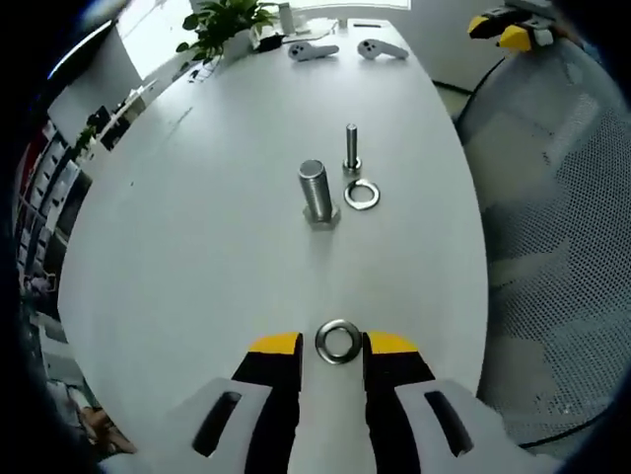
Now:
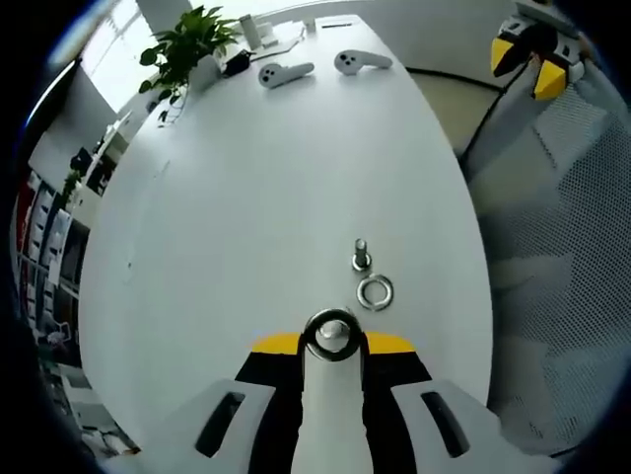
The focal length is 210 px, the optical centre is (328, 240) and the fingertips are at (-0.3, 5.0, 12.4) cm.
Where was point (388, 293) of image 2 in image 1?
[375, 197]
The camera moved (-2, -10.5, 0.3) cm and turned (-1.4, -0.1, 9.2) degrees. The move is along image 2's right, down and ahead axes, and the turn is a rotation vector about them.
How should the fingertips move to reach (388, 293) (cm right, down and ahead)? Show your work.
Match in image 1: (375, 197)
Lens distortion: small
With the camera's turn undone = (375, 197) rotated by (1.4, 0.1, -9.2) degrees = (368, 185)
Disparity in y = 185 - 293 = -108 px
Pixels from centre = 185 - 240 = -55 px
Depth = (focal length * move down - pixels from centre * move ahead) / disparity = (210 * (-10.5) - (-55) * 0.3) / (-108) = (-2205 - (-16.5)) / (-108) = -2188.5 / (-108) = 20.3 cm
Right of the camera ~ 6.1 cm
Down from the camera ~ 5.4 cm
Offset = (right, down, depth) - fingertips = (6.1, 5.4, 20.3) - (-0.3, 5.0, 12.4) = (6.4, 0.4, 7.9) cm
Between the fingers? no
